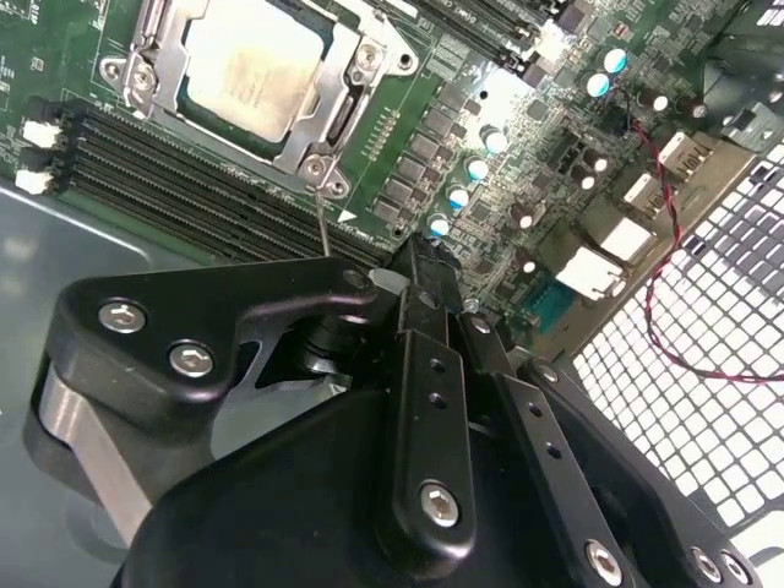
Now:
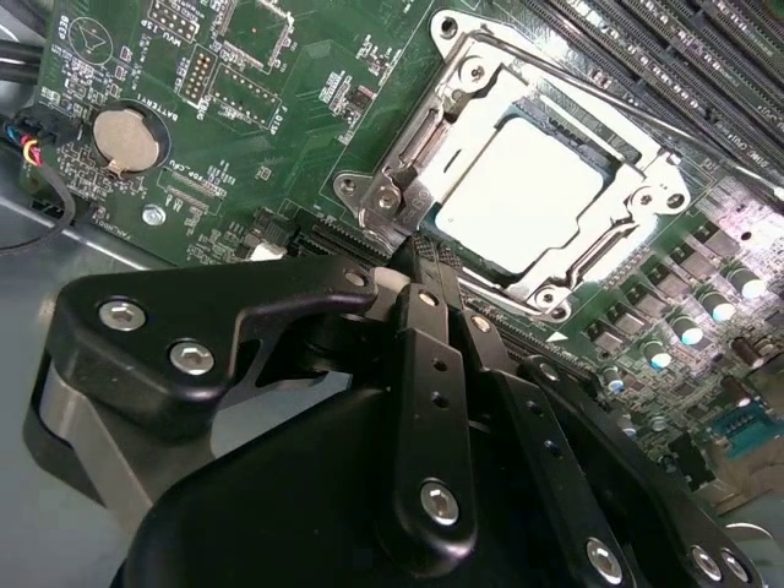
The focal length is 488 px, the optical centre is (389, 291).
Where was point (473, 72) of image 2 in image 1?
out of view
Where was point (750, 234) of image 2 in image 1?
[486, 93]
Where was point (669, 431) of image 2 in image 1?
[487, 316]
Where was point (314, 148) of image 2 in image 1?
[75, 36]
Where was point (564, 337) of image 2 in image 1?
[353, 215]
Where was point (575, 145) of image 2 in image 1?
[289, 8]
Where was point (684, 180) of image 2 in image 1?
[406, 40]
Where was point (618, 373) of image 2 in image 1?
hidden
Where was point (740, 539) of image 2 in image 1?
hidden
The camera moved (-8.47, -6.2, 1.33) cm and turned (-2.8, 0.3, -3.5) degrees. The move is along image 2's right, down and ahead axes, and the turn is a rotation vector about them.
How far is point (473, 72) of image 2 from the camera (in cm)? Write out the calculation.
In image 1: out of view, so can't triangulate
Depth by eye ≈ 13.6 cm
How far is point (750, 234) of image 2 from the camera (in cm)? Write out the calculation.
In image 1: (486, 93)
Lens distortion: small
Corrected for the turn = (486, 93) rotated by (2.8, -0.3, 3.5) degrees = (498, 71)
Parallax in x = 498 − 750 = -252 px
Pixels from centre = 498 − 389 = 109 px
Depth = (focal length × move right − pixels from centre × move ahead) / parallax = (488 × (-8.47) − 109 × 1.33) / (-252) = (-4133.36 − 144.97) / (-252) = -4278.33 / (-252) = 17.0 cm
